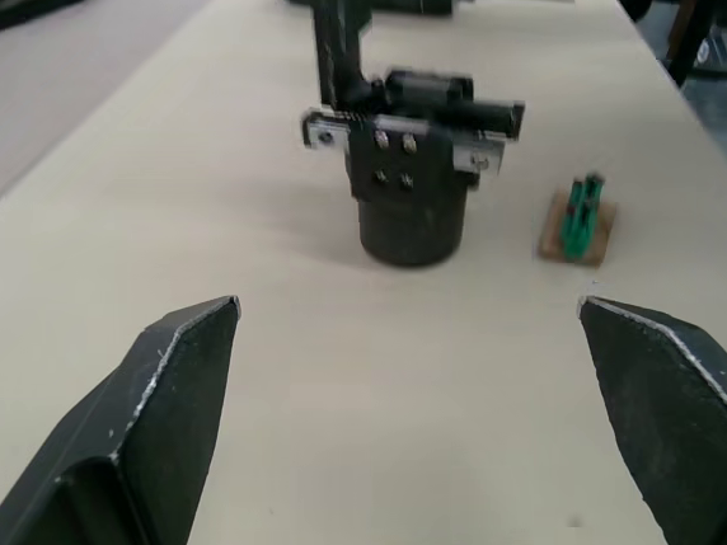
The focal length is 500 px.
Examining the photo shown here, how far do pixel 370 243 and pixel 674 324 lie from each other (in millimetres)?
154

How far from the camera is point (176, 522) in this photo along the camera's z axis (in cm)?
7.0

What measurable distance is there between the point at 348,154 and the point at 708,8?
102.6 centimetres

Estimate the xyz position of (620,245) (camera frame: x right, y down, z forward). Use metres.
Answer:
(0.116, -0.012, 0.226)

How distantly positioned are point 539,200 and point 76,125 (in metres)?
0.29

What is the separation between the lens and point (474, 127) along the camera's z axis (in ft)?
0.65

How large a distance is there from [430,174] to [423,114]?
3.0 cm

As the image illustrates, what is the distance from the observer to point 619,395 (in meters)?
0.09

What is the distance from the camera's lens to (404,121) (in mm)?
188

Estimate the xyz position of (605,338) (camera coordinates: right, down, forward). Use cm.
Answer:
(4.5, 1.2, 9.2)

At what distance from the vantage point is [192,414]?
0.250ft

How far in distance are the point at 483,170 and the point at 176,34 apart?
375 mm

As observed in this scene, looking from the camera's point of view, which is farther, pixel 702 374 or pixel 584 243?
pixel 584 243

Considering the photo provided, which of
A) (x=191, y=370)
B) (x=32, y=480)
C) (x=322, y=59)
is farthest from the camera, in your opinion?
(x=322, y=59)

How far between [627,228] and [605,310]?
16.5 centimetres

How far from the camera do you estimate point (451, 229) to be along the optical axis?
21.3 cm

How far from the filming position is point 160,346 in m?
0.07

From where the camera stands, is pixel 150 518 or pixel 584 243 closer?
pixel 150 518

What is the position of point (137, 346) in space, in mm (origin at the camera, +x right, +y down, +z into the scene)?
(-33, 11, 73)

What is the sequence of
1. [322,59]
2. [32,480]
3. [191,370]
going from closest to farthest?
[32,480], [191,370], [322,59]

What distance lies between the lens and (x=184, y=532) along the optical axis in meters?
0.07

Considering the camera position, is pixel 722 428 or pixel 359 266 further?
pixel 359 266

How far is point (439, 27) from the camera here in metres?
0.43
